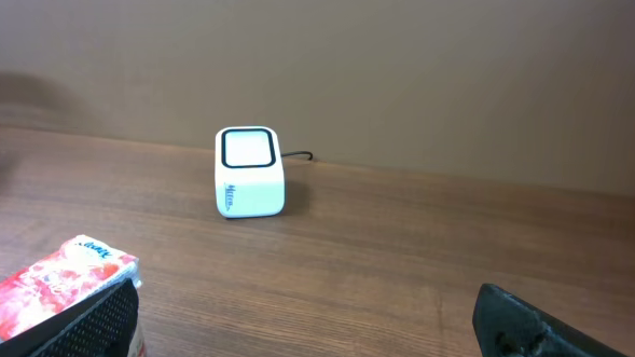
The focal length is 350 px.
Guess how far the surface at 459,104 is from the lens. Roughly is fine. Say it as you would aloud.
Fifty-six centimetres.

camera to the surface at 181,232 distance pls
Roughly is fine. Say it as you would aloud.
Forty-three centimetres.

Can you tell how far the surface at 25,292 is from the camera? Roughly is fine. Say it as you would aloud.
Nineteen centimetres.

How far into the scene is the surface at 70,72, counting from the camera? Roughly is fine. Say it as you would aloud.
Sixty-five centimetres.

What's the z-distance of the surface at 236,190 from the camera? Roughly is fine. Say it as you would aloud.
Forty-four centimetres.

Distance of the surface at 585,304 relative to the surface at 181,232? Roughly is fine. Say it as you would aloud.
Forty-five centimetres.

Estimate how far from the lens the surface at 585,304 is. Roughly is fine. Say it as you would aloud.
Thirty-six centimetres.

what's the real distance the surface at 236,190 to the surface at 459,104
Roughly is fine. Say it as you would aloud.
Thirty-seven centimetres.

